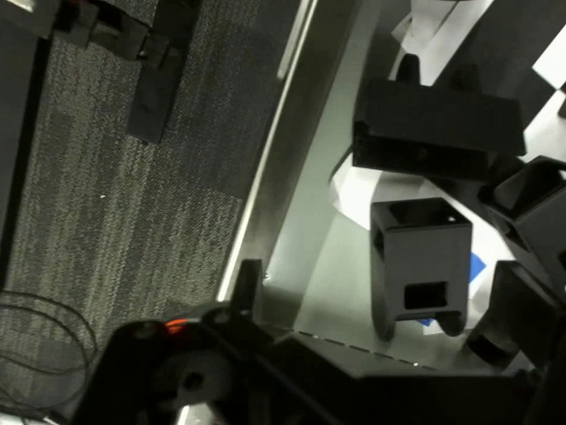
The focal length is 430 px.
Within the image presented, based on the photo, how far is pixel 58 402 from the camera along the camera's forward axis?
1151 mm

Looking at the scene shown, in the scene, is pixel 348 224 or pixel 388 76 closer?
pixel 388 76

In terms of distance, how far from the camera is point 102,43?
24.4 centimetres

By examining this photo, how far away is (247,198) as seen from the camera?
0.604 feet

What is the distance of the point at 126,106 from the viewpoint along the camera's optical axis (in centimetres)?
92.7

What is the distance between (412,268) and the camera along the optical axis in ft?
0.731

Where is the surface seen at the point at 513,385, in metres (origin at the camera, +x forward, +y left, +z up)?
(0.091, -0.049, -0.037)

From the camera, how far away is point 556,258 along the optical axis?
0.735ft

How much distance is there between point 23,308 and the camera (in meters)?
1.069

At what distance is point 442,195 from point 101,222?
90.7 centimetres

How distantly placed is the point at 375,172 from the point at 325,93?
0.296 feet

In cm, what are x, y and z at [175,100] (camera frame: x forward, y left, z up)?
(92.5, 22.6, 23.7)

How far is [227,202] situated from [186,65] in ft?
1.003

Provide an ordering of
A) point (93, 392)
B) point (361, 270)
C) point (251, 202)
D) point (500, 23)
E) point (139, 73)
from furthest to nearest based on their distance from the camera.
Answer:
1. point (139, 73)
2. point (361, 270)
3. point (500, 23)
4. point (251, 202)
5. point (93, 392)

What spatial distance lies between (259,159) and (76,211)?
938mm

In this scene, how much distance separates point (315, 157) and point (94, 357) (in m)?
1.073

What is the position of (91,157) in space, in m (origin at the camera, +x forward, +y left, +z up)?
(0.960, 0.416, 0.120)

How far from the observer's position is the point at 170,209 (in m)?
1.001

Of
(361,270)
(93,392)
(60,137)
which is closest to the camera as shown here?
(93,392)

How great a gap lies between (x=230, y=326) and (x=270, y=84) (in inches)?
33.98

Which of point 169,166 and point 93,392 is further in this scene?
point 169,166

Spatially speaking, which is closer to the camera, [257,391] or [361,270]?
[257,391]

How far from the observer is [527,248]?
0.741 feet
